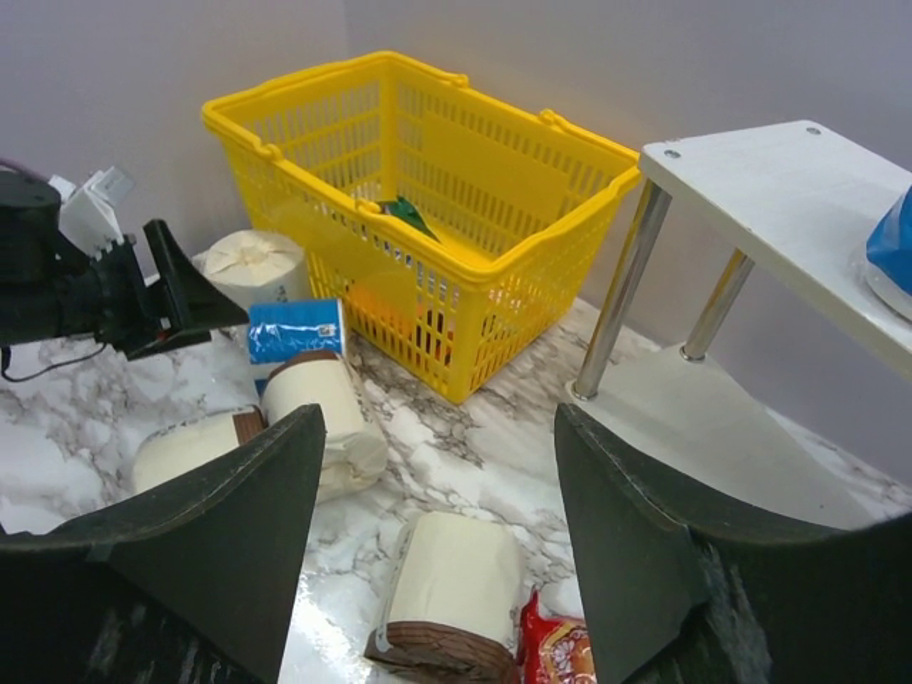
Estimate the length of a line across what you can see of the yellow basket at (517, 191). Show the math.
True size ~ 50.6 cm
Opposite edges: (215, 100), (575, 294)
Size in the image = sqrt((575 - 215)**2 + (294 - 100)**2) = 409 px
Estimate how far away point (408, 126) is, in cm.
85.6
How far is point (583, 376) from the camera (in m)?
0.602
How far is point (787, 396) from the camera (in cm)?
69.3
